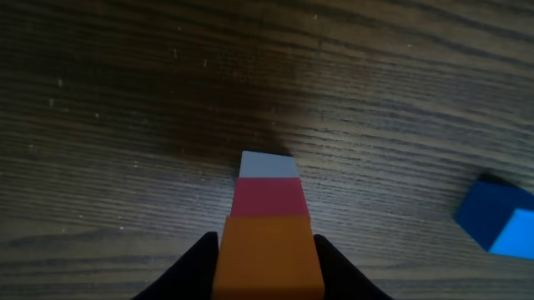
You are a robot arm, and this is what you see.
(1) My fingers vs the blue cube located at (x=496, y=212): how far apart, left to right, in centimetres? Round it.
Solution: 11 centimetres to the right, more or less.
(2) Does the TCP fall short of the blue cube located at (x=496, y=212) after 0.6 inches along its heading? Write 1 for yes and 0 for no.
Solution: 1
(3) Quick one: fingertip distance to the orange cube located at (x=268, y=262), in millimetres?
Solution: Distance is 29 millimetres.
